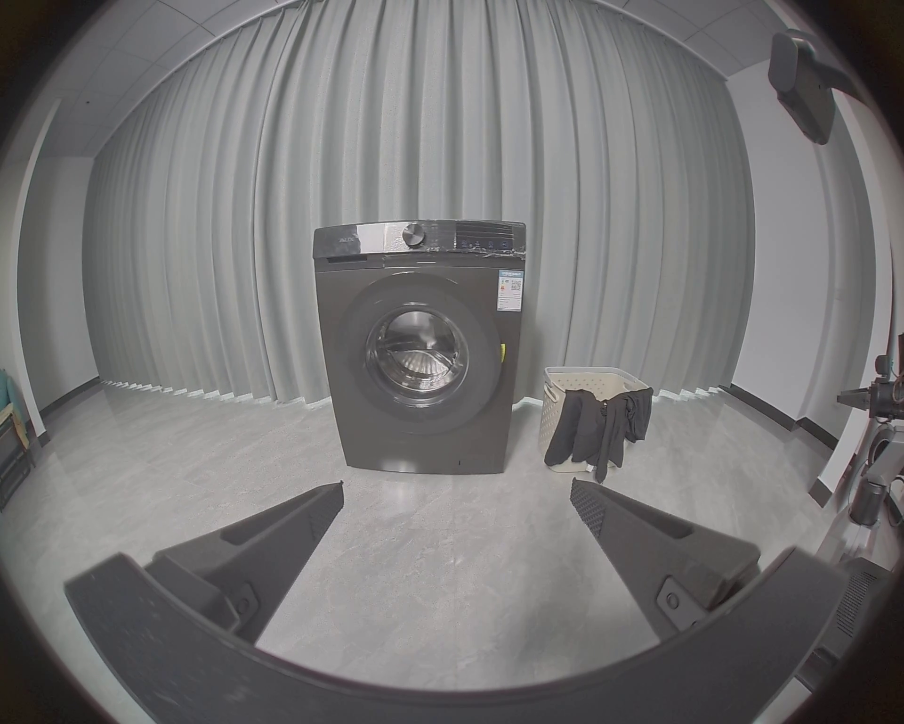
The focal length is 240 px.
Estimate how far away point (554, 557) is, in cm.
53.0
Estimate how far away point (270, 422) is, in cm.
111.4
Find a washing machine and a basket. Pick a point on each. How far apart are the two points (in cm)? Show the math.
Washing machine: at (419, 302), depth ≈ 64.0 cm
Basket: at (607, 383), depth ≈ 96.3 cm
Gap across the image ≈ 81.2 cm
Depth gap = 96.3 - 64.0 = 32.3 cm
Straight-line distance = √(gap across the image² + depth gap²) = √(81.2² + 32.3²) = 87.4 cm
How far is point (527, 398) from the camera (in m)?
1.395
